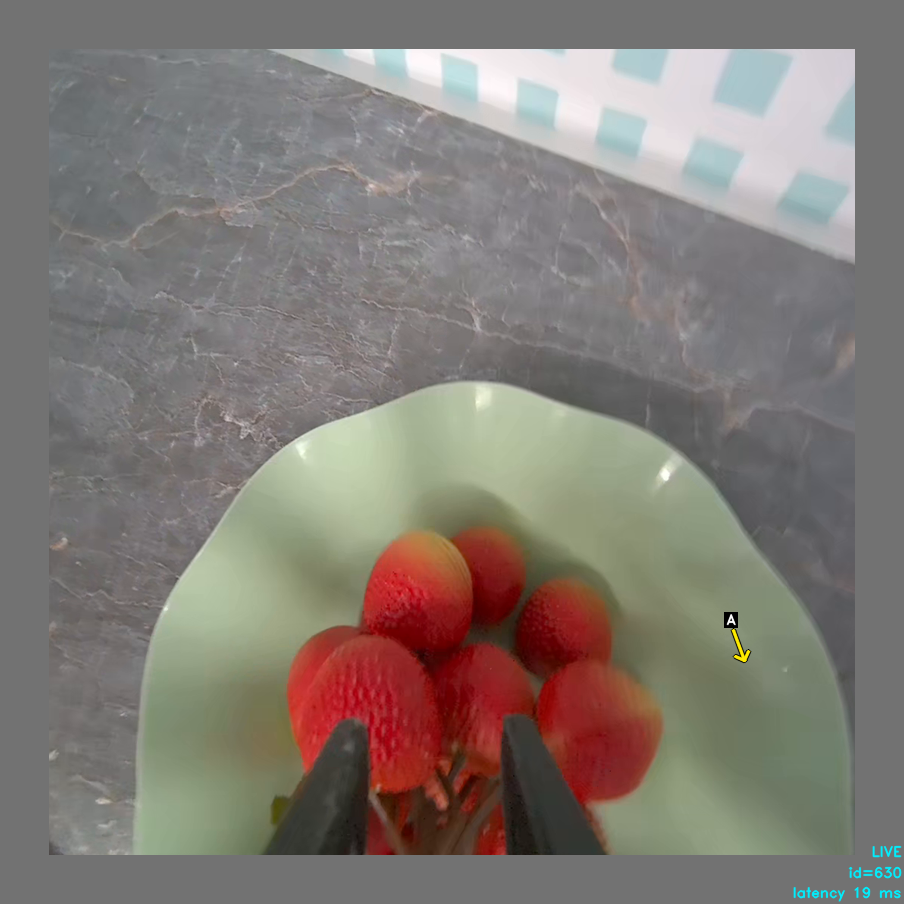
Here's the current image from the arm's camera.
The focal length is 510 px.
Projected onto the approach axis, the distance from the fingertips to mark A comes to 6.8 cm.
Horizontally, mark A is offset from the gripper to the right.
